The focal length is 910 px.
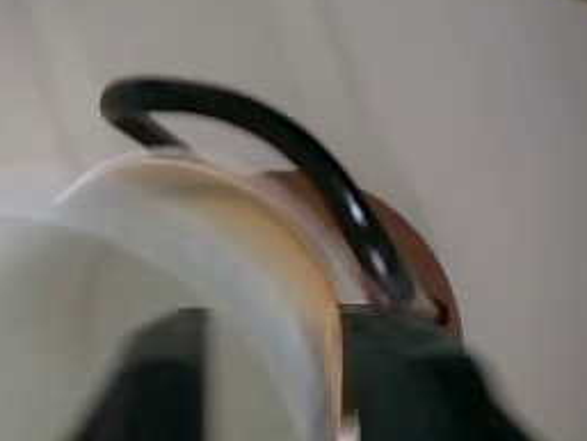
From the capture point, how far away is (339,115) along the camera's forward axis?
0.884 ft

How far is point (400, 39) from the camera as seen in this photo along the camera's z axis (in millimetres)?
269

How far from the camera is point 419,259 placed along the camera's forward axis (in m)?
0.258

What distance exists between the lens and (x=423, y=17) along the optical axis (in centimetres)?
26.9
